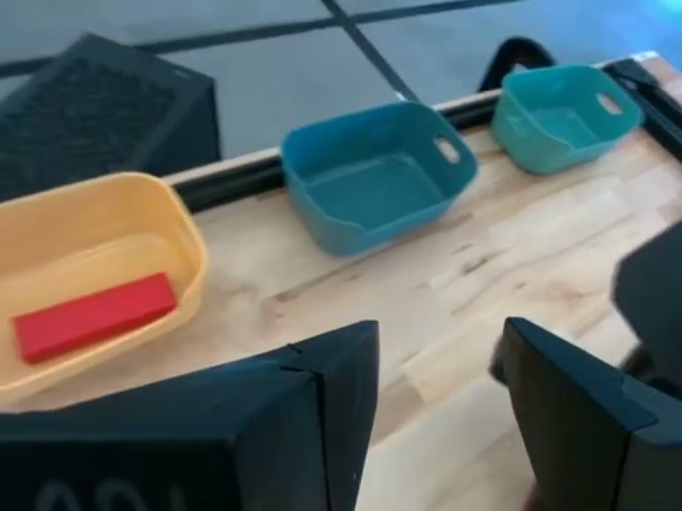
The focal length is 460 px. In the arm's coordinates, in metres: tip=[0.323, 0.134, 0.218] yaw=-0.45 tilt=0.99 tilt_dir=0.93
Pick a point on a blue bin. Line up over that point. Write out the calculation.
Blue bin: pixel (311, 142)
Spot straight below the gripper: (319, 491)
Offset right in the image ≈ -0.037 m
Offset up in the image ≈ 0.256 m
Image right, in the arm's axes = (cos(yaw), sin(yaw)) = (cos(-0.45), sin(-0.45)) = (0.900, -0.435)
Image up, in the arm's axes = (-sin(yaw), cos(yaw)) = (0.435, 0.900)
Move = offset right × image right + offset up × image up = -0.037 × (0.900, -0.435) + 0.256 × (0.435, 0.900) = (0.078, 0.246) m
Goal = tip + move = (0.323, 0.134) + (0.078, 0.246) = (0.401, 0.380) m
Length of the move = √(0.078² + 0.246²) = 0.258 m
Lined up before moving (within 0.02 m)? 0.258 ≥ 0.02, so no
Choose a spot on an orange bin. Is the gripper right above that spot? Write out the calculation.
Orange bin: pixel (166, 213)
Spot straight below the gripper: (319, 491)
Offset right in the image ≈ -0.128 m
Offset up in the image ≈ 0.166 m
Image right, in the arm's axes = (cos(yaw), sin(yaw)) = (cos(-0.45), sin(-0.45)) = (0.900, -0.435)
Image up, in the arm's axes = (-sin(yaw), cos(yaw)) = (0.435, 0.900)
Move = offset right × image right + offset up × image up = -0.128 × (0.900, -0.435) + 0.166 × (0.435, 0.900) = (-0.043, 0.205) m
Goal = tip + move = (0.323, 0.134) + (-0.043, 0.205) = (0.280, 0.339) m
Length of the move = √((-0.043)² + 0.205²) = 0.209 m
Lined up (within 0.02 m)? 0.209 ≥ 0.02, so no
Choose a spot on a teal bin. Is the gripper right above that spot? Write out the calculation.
Teal bin: pixel (522, 135)
Spot straight below the gripper: (319, 491)
Offset right in the image ≈ 0.171 m
Offset up in the image ≈ 0.331 m
Image right, in the arm's axes = (cos(yaw), sin(yaw)) = (cos(-0.45), sin(-0.45)) = (0.900, -0.435)
Image up, in the arm's axes = (-sin(yaw), cos(yaw)) = (0.435, 0.900)
Move = offset right × image right + offset up × image up = 0.171 × (0.900, -0.435) + 0.331 × (0.435, 0.900) = (0.298, 0.224) m
Goal = tip + move = (0.323, 0.134) + (0.298, 0.224) = (0.621, 0.358) m
Length of the move = √(0.298² + 0.224²) = 0.373 m
Lined up (within 0.02 m)? 0.373 ≥ 0.02, so no
